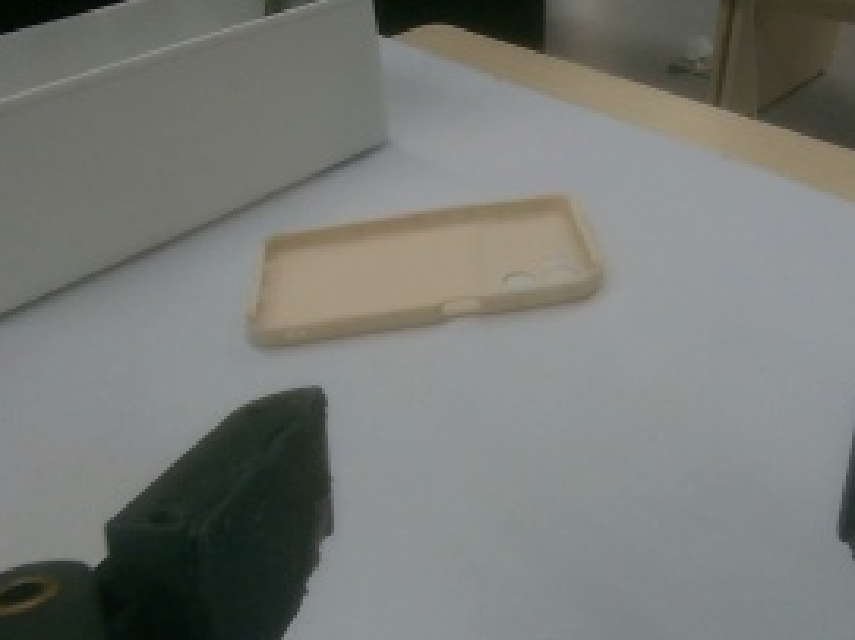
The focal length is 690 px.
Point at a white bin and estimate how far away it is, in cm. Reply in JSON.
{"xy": [124, 143], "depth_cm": 33.4}
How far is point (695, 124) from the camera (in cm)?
49.2
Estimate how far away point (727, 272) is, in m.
0.333
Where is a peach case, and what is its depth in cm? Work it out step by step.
Location: (424, 269)
Edge pixels: (253, 294), (590, 242)
Apparent size = sqrt((590 - 253)**2 + (294 - 242)**2) = 341 px
Actual size ~ 17.0 cm
Distance from the camera = focal length * actual size / apparent size = 690 * 17.0 / 341 = 34.4 cm
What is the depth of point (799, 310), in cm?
31.0
